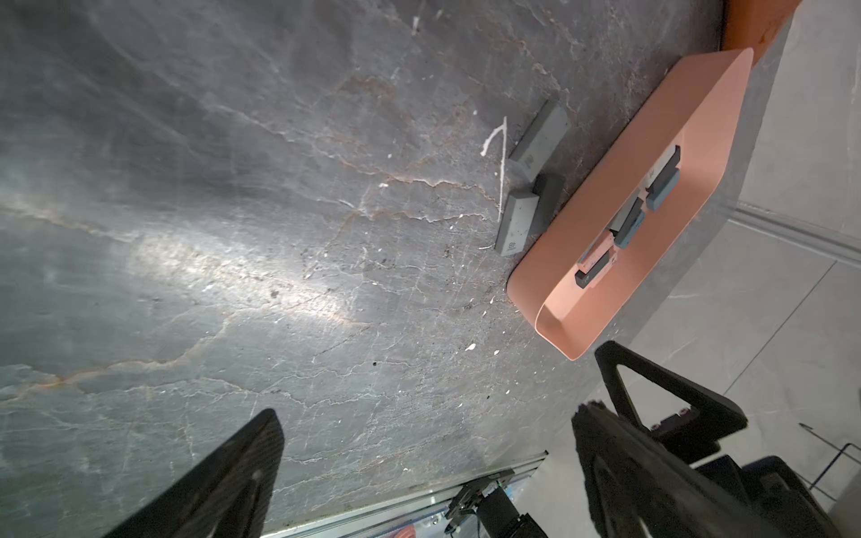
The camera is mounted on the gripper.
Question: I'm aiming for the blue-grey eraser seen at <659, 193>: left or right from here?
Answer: right

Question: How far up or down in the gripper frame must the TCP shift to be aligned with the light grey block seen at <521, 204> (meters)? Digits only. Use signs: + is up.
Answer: 0.022

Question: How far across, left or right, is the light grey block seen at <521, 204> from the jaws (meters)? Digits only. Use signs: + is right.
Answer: 0.066

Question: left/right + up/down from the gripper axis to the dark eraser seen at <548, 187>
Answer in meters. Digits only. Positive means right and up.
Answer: (0.088, 0.031)

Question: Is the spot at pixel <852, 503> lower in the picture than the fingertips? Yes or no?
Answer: yes

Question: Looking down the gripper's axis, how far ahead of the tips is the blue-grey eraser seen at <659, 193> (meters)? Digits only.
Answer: 0.280

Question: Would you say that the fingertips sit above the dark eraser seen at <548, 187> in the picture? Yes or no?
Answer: no

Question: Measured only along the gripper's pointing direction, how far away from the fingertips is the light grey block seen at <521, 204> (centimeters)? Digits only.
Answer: 14.6

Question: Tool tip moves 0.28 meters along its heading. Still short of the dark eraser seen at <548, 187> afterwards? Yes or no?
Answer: no

